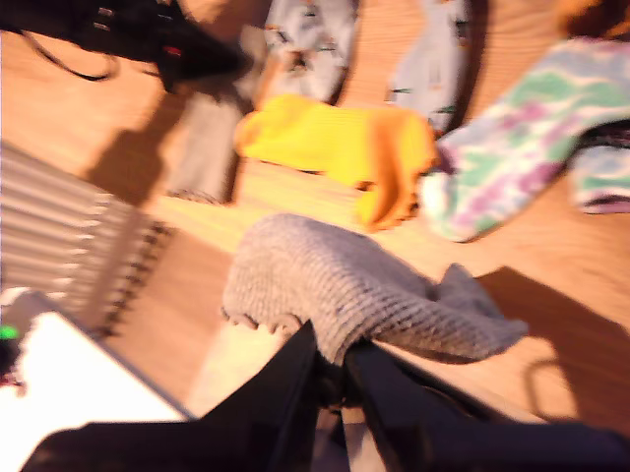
1. what's the gap in depth from point (490, 126) to point (185, 304)
104.5cm.
2. Let me know whether point (497, 123) is farther from the camera than 70cm. (Y/N)
N.
3. which one closer to camera, point (133, 135) or point (67, 64)?
Point (133, 135).
4. Checking: how far is point (185, 304) from point (497, 123)?
121.5cm.
5. What's the camera depth reading for point (160, 415)?
39.7cm.
6. distance point (490, 126) and point (133, 135)
38.4cm.
7. Find the distance between point (44, 176) and the camera.
111.5cm.
8. What's the 3D distance point (67, 64) to point (44, 176)?
63.3cm.
